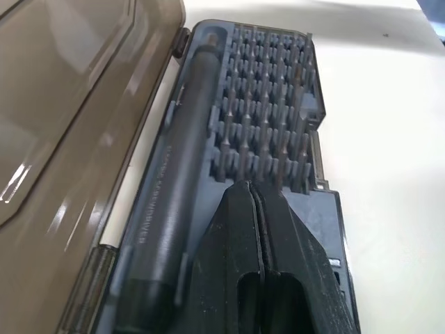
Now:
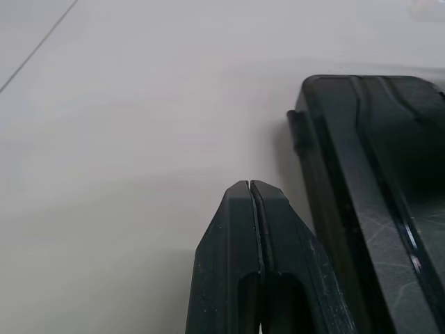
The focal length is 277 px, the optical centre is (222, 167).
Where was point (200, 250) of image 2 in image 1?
on the gripper
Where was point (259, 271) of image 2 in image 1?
on the gripper
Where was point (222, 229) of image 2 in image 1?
on the gripper
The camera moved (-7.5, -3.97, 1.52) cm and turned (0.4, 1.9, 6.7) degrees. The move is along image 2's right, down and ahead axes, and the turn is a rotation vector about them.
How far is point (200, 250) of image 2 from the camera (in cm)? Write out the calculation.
Same point in image 1: it moves with the camera, so can't triangulate
Depth by eye ≈ 6.4 cm
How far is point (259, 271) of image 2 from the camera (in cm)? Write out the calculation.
Same point in image 1: it moves with the camera, so can't triangulate
Depth by eye ≈ 5.6 cm
